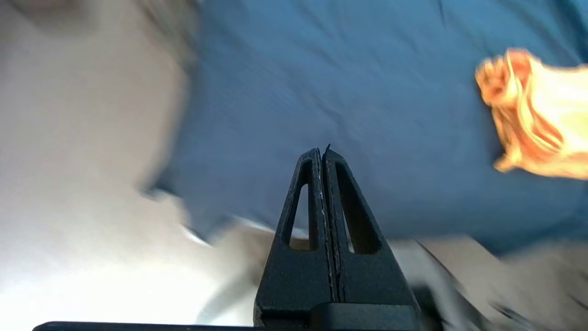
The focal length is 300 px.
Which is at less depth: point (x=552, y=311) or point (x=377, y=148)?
Point (x=377, y=148).
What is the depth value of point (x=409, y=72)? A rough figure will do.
About 17 in.
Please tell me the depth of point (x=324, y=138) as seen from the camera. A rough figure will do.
About 15 in.
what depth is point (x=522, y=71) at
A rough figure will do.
About 17 in.
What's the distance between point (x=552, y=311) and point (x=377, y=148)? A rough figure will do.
About 44 in.
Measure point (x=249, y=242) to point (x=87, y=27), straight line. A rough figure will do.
About 36 in.
